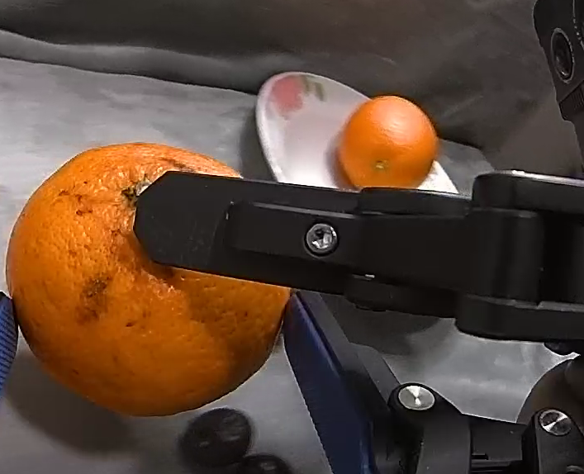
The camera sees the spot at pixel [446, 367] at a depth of 290 mm.
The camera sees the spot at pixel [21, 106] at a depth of 209 mm.
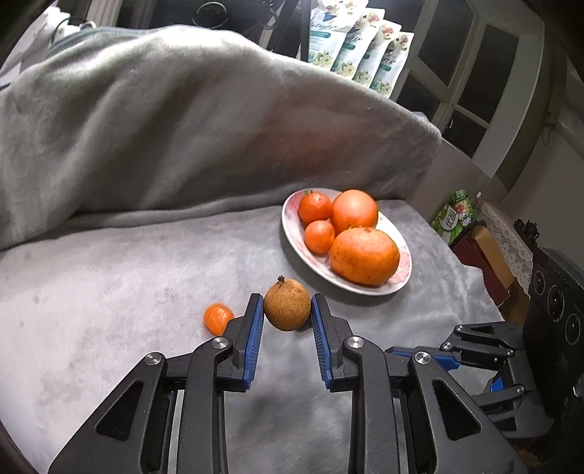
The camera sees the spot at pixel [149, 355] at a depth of 65 mm.
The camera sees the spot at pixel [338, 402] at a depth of 144 mm.
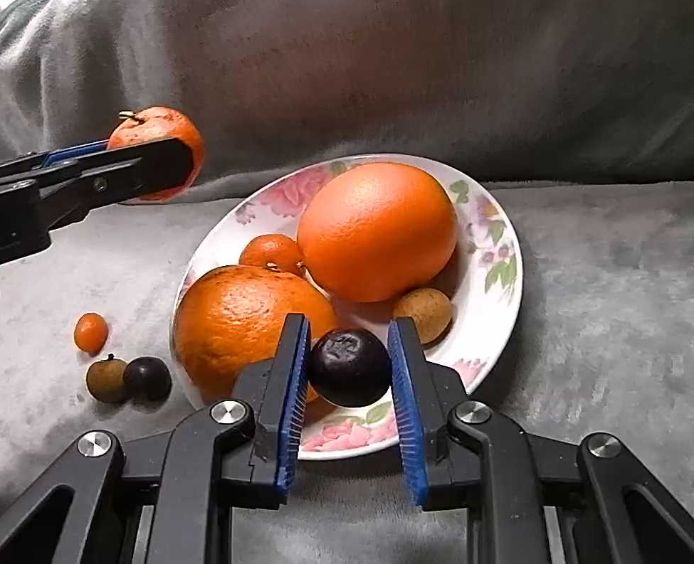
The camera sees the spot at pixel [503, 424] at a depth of 78 mm.
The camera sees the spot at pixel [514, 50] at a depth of 186 mm.
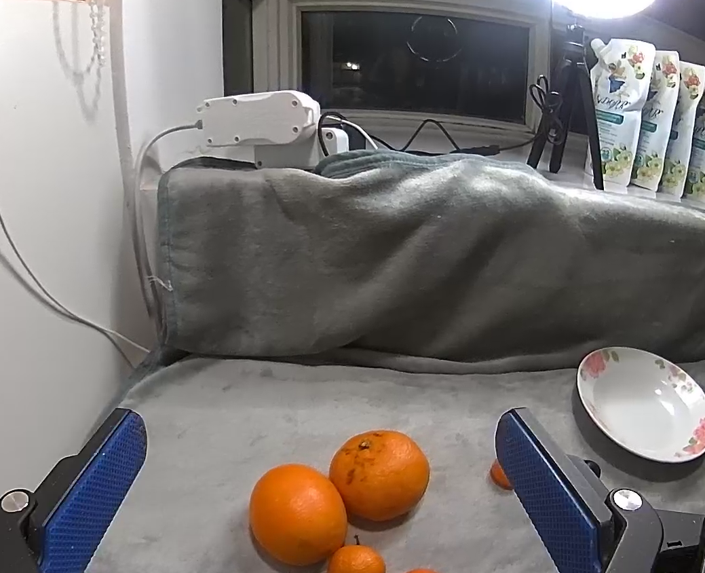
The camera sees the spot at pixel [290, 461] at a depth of 320 mm.
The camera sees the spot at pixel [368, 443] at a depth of 283 mm.
